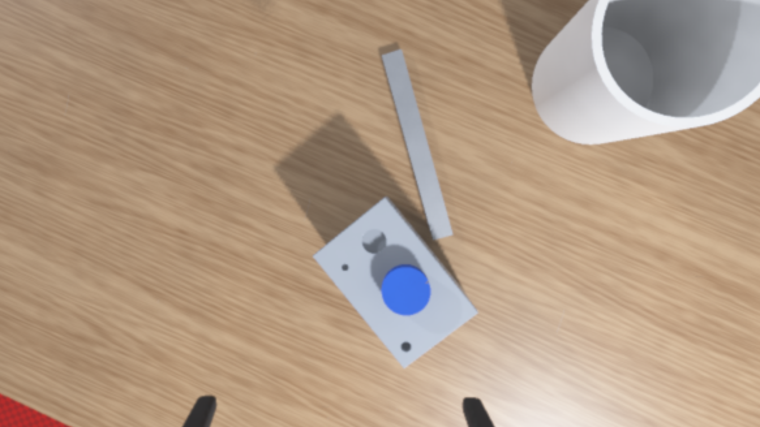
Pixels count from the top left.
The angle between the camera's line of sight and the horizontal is 87°.
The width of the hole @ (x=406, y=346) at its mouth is 6 mm.
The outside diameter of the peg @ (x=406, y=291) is 26 mm.
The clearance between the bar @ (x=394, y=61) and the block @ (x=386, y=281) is 5 mm.
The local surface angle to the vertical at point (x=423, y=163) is 90°.
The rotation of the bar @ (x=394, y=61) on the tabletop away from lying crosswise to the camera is 74°.
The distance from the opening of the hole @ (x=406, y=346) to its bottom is 5 mm.
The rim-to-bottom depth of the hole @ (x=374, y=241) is 6 mm.
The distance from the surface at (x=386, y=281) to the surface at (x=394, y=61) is 147 mm.
